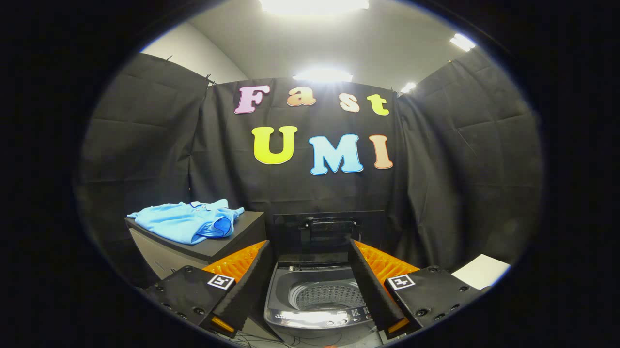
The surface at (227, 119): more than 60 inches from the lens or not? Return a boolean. False
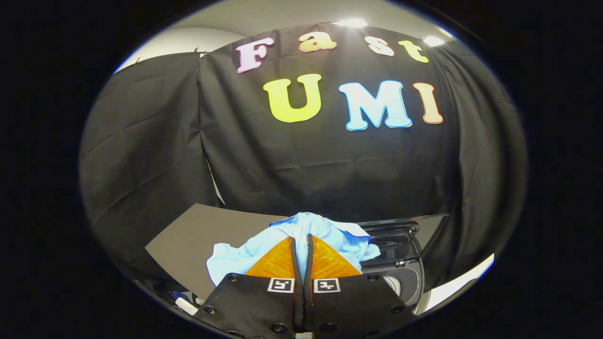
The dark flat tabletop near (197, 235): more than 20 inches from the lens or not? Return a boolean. False
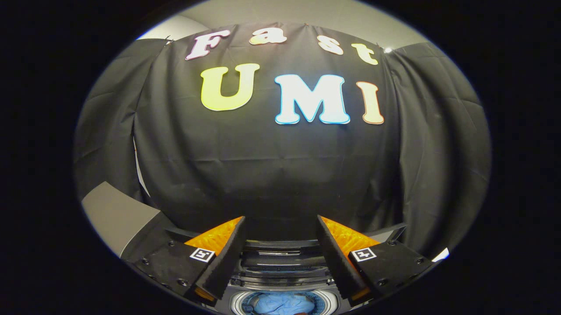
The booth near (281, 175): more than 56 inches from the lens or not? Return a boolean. False
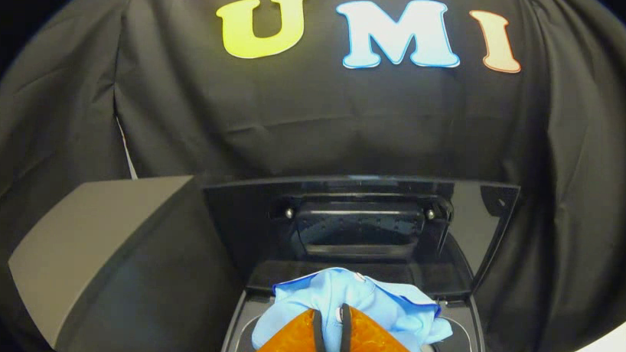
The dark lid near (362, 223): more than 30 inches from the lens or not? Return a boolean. False
